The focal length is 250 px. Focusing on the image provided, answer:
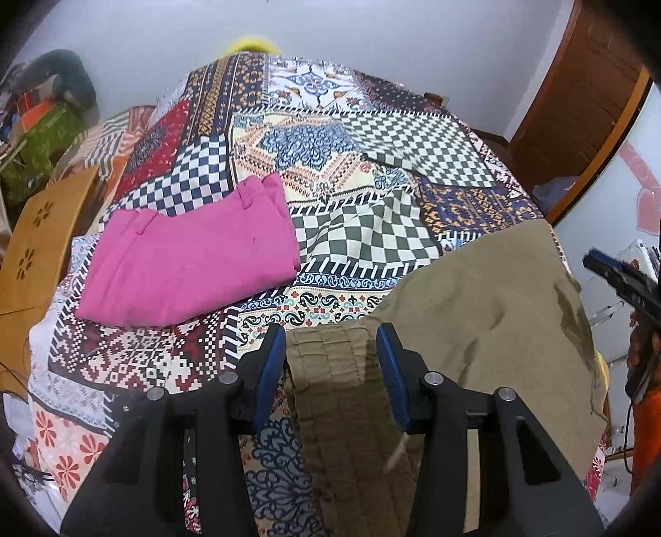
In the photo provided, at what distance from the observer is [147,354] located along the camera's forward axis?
0.579 feet

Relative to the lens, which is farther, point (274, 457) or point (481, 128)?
point (481, 128)

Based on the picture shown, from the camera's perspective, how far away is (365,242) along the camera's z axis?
22.0 cm

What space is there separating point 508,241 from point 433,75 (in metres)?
1.53

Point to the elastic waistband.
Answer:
(331, 364)

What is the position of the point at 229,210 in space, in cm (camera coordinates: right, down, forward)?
(-11.5, -6.2, 26.5)

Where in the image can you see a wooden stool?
(37,231)

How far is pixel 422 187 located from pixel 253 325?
0.27 m

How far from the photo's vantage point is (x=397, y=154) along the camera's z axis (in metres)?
0.31

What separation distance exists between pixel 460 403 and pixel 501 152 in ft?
7.50

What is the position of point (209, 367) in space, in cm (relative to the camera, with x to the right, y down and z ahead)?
(-9.2, 7.7, 16.4)

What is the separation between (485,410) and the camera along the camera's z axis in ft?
0.20

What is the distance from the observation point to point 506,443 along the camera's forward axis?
47 millimetres

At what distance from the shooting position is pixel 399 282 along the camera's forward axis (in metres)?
0.20

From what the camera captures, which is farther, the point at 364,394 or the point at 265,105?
the point at 265,105

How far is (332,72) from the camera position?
1.489ft

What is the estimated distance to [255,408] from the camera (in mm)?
69

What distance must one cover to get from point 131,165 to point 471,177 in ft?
1.95

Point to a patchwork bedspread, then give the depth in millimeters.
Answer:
(339, 165), 281 millimeters

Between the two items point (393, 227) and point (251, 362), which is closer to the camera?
point (251, 362)
